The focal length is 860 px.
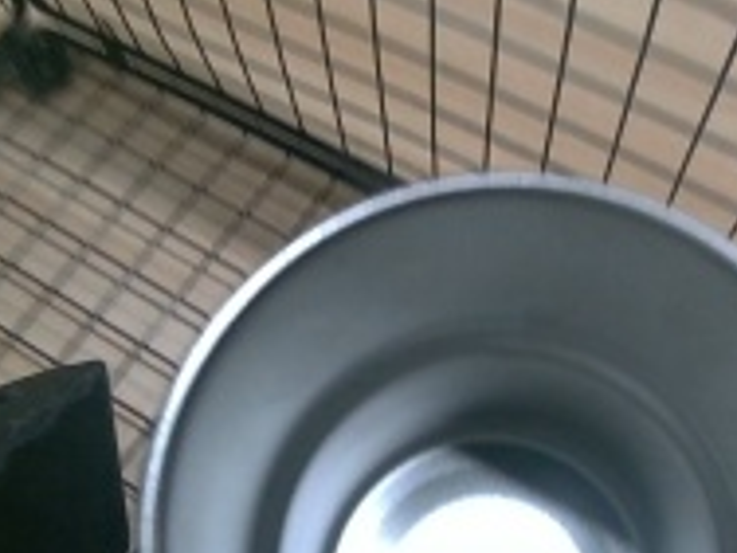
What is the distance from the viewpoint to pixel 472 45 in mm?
232

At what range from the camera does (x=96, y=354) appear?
20.0cm

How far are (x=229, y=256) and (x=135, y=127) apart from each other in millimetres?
47

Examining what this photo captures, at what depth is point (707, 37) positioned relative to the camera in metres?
0.229

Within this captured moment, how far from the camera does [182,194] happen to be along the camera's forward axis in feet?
0.715

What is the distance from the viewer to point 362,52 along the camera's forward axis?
232 mm

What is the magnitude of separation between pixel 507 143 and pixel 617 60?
0.133 feet

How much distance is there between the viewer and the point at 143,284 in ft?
0.680

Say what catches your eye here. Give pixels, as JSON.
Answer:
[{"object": "metal cup", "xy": [515, 511]}]

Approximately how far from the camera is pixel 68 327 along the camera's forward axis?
0.668 feet

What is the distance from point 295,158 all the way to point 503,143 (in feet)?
0.172

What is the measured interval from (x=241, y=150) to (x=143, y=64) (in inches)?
1.40

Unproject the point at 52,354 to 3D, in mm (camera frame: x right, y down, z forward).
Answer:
(-71, 18, 201)

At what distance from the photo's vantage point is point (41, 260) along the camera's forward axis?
0.213 meters

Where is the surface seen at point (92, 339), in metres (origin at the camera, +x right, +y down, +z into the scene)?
(-0.062, 0.015, 0.202)
